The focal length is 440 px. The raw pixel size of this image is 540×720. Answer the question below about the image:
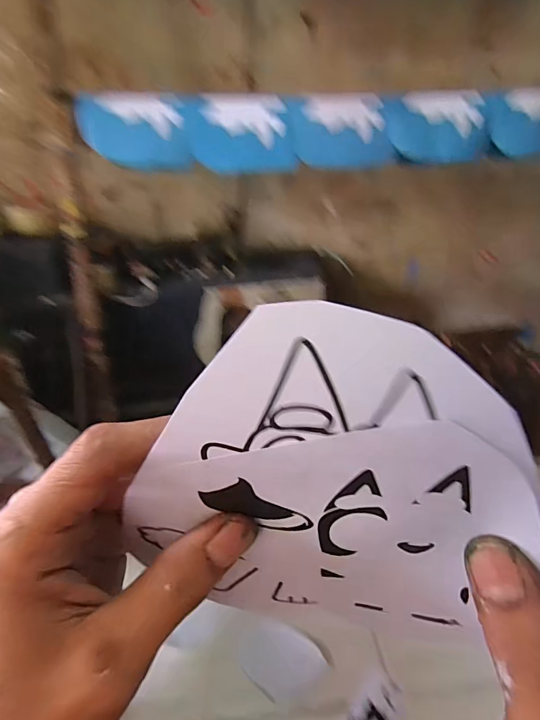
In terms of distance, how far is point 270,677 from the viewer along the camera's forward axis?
0.673 meters

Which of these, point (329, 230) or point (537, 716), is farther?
point (329, 230)

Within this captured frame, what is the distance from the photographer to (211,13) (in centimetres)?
90.3

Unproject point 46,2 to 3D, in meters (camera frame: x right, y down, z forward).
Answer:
(-0.371, -0.592, 0.728)

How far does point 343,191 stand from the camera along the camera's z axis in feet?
3.762

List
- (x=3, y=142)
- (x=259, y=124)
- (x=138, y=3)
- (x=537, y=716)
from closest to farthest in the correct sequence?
(x=537, y=716) → (x=259, y=124) → (x=138, y=3) → (x=3, y=142)

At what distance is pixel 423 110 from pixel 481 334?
0.716 meters

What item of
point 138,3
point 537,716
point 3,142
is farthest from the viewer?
point 3,142

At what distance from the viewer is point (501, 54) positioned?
38.34 inches

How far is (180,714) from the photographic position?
645mm

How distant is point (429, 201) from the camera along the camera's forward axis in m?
1.123

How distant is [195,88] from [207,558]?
1074 millimetres

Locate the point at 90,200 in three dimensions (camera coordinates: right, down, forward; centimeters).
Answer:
(-43.5, -38.8, 106.7)

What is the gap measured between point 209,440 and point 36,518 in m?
0.058

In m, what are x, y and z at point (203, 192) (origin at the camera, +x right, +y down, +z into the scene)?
(-0.162, -0.407, 1.072)

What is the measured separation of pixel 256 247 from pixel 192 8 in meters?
0.496

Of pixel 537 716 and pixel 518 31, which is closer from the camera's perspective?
pixel 537 716

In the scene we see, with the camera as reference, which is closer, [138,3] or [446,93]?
[446,93]

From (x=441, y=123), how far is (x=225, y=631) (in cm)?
95.2

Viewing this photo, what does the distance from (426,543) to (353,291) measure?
3.216 feet

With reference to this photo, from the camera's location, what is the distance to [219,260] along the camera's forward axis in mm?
1047

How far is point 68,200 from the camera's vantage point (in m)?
0.771

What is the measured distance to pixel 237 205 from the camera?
1.093m
